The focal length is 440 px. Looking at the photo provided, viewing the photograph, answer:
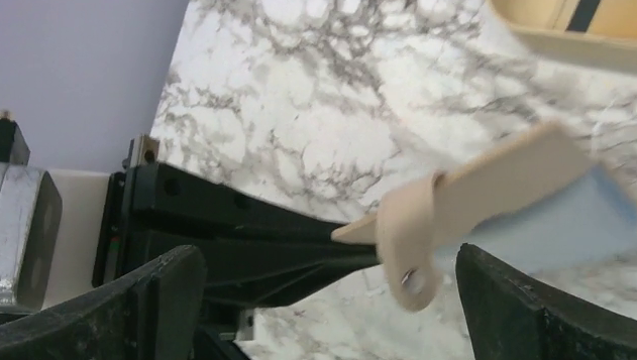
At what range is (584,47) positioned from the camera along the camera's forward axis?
0.800 feet

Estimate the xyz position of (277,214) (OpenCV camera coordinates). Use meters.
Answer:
(-0.019, 0.016, 0.206)

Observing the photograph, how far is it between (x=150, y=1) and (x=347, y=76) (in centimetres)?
38.1

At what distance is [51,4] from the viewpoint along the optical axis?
0.560 metres

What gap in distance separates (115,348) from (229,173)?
1.358ft

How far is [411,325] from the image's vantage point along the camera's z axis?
0.327 metres

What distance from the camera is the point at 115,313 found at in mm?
94

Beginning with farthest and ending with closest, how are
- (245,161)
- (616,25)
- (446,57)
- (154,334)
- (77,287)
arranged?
(245,161), (446,57), (616,25), (77,287), (154,334)

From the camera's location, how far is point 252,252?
0.194 meters

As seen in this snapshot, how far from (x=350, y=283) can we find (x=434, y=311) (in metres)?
0.080

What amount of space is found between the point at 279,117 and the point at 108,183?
0.280m

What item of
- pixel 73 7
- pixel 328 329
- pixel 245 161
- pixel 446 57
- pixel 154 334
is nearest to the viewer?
pixel 154 334

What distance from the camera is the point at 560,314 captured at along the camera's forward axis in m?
0.080

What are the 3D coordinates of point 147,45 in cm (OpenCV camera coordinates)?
(-24.4, -19.2, 65.0)

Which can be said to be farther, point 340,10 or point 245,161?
point 245,161

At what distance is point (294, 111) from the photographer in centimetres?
44.2

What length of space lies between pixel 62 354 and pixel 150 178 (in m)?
0.112

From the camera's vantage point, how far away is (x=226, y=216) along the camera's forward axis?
0.195 metres

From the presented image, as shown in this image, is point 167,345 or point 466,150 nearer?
point 167,345

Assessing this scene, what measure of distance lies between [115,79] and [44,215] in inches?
21.65

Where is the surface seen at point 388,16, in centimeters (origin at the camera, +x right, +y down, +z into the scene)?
(6.0, -14.0, 37.9)

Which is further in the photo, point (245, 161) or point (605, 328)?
point (245, 161)

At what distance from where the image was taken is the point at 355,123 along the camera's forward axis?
388 mm
